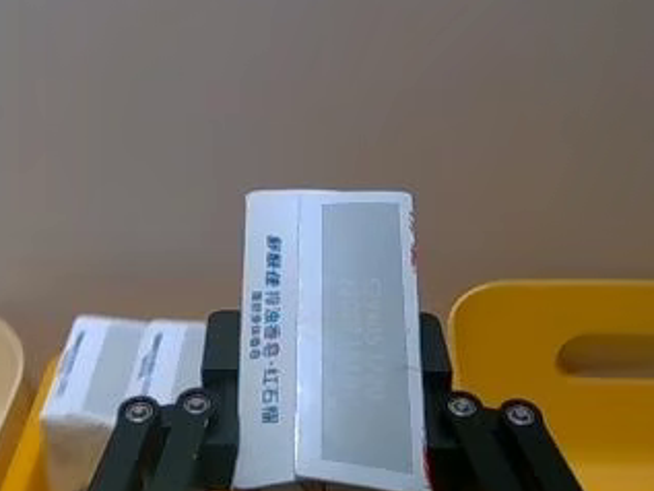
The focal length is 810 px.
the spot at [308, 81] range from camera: 32.9 cm.
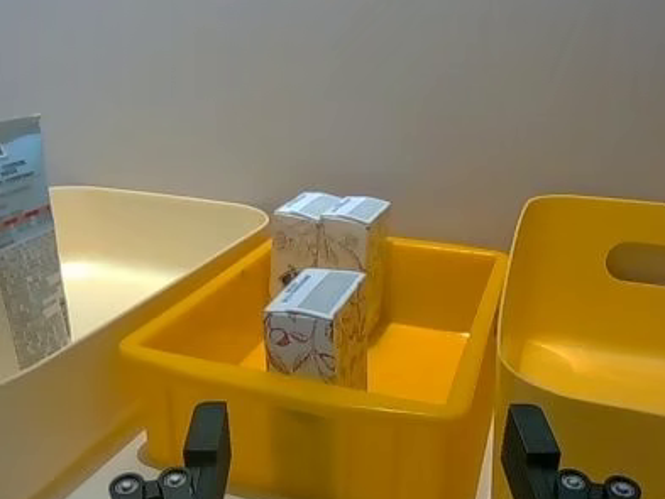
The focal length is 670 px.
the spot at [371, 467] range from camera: 31.1 cm.
